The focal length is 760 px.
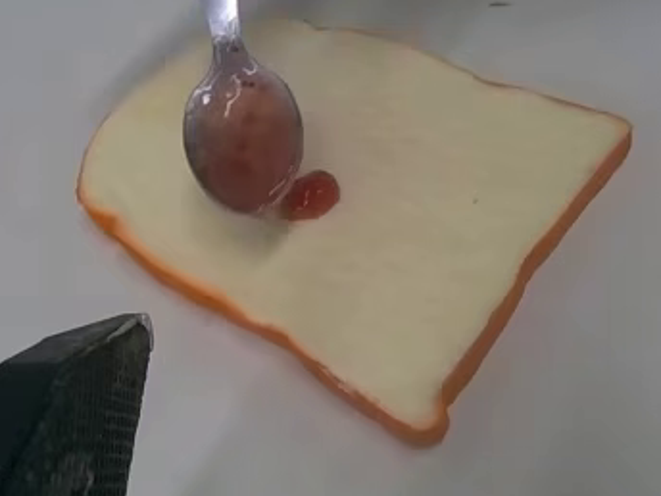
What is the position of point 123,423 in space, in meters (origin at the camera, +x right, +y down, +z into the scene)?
(-0.025, 0.022, 0.093)

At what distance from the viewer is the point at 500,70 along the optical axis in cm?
24.4

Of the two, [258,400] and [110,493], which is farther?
[258,400]

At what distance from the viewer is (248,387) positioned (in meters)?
0.185

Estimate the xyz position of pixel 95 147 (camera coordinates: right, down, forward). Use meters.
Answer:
(-0.070, -0.030, 0.229)

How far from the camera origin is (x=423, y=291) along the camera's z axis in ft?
0.606

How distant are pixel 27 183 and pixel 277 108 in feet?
0.343

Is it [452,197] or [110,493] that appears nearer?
[110,493]

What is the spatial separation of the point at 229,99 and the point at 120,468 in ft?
0.335

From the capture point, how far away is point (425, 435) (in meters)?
0.164

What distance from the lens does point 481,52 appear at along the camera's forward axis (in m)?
0.251

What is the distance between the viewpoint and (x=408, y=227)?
197 mm

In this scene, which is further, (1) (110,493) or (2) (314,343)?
(2) (314,343)

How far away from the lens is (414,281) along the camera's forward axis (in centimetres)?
18.7

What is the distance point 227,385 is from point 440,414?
54mm

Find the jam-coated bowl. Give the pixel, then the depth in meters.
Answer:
(241, 137), 0.174 meters

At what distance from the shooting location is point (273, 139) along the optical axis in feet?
0.582

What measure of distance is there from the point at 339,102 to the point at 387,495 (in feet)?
0.387
